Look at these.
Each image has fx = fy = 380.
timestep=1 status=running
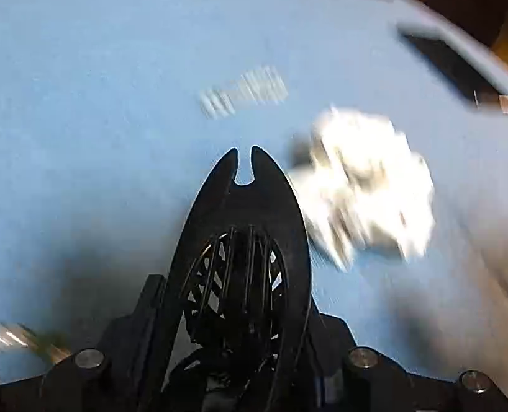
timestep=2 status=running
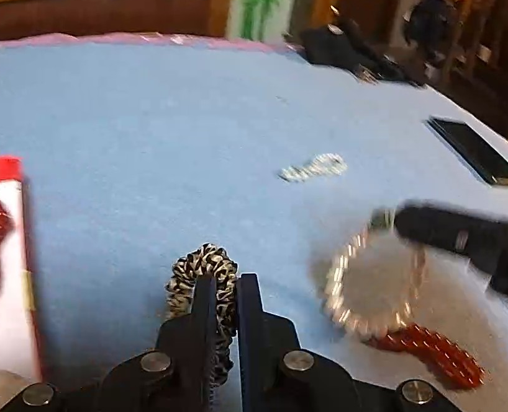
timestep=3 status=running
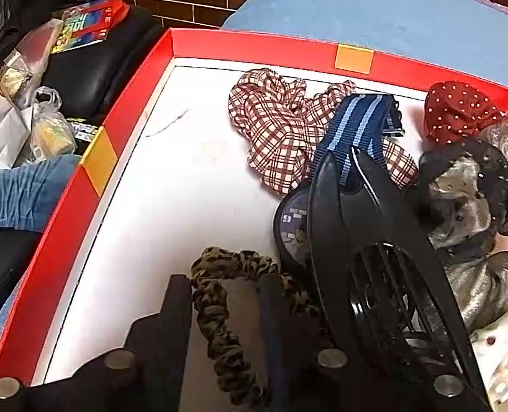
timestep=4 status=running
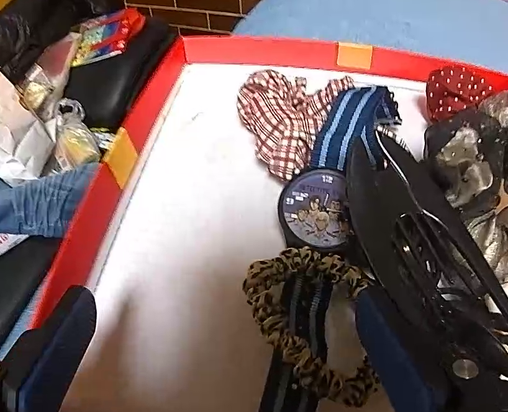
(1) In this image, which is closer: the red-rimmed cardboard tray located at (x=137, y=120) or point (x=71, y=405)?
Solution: point (x=71, y=405)
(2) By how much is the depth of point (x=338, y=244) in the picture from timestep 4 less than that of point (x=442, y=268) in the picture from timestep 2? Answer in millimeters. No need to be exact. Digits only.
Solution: 116
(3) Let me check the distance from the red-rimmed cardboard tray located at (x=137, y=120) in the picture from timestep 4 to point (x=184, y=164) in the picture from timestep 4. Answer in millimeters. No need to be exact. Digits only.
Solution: 36
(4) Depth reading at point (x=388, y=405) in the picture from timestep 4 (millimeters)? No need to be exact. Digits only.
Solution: 127
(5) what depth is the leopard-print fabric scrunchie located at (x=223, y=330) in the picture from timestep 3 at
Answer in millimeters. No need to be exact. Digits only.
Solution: 127
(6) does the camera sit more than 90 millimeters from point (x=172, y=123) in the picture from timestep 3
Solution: yep
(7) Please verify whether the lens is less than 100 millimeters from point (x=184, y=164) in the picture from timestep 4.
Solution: nope
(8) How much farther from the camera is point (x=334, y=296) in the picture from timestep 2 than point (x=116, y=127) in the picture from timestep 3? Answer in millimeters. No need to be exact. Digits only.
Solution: 29
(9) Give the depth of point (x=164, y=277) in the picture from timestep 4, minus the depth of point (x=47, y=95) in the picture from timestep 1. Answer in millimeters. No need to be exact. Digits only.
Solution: -79
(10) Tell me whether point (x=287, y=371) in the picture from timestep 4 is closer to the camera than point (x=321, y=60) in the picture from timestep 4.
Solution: yep
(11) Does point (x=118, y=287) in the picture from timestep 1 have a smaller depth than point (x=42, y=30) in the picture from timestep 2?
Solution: yep
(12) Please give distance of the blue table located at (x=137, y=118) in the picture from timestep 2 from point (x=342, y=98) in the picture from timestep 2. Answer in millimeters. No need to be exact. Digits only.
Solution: 293
